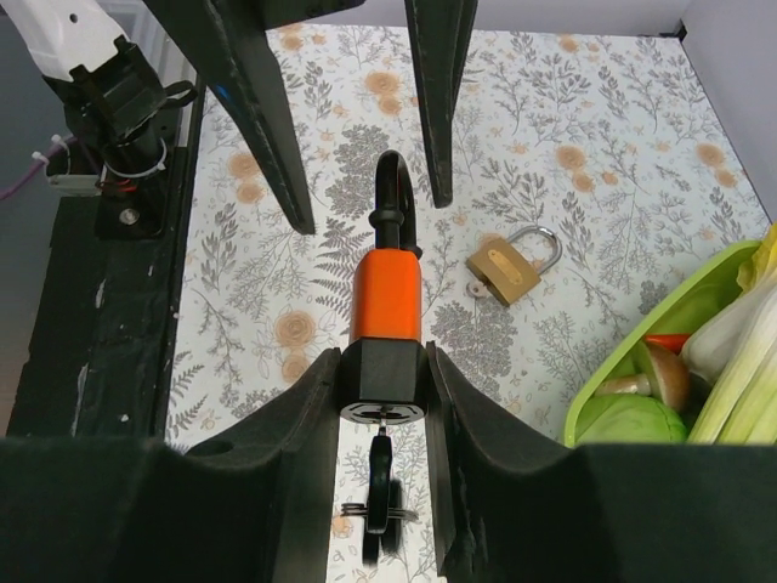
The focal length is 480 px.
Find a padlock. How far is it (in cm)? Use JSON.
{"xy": [500, 267], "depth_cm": 50.6}
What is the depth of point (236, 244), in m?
0.51
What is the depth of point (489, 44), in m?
0.69
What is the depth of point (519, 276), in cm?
50.4
